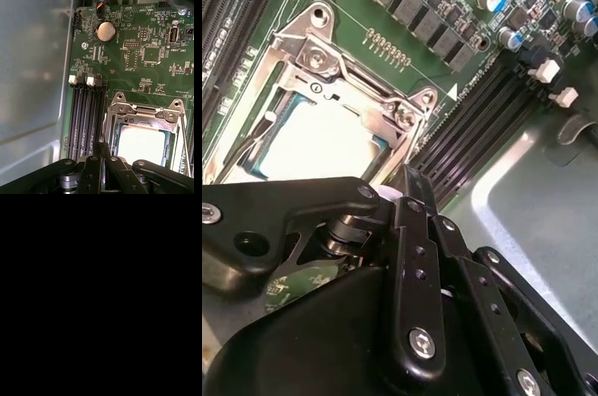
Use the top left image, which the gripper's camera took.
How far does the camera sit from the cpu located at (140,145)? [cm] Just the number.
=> 15.9
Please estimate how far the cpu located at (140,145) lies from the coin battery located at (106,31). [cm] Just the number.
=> 12.1
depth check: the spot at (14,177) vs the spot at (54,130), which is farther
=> spot at (54,130)
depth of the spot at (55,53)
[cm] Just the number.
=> 16.2
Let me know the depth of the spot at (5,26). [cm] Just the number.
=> 10.0
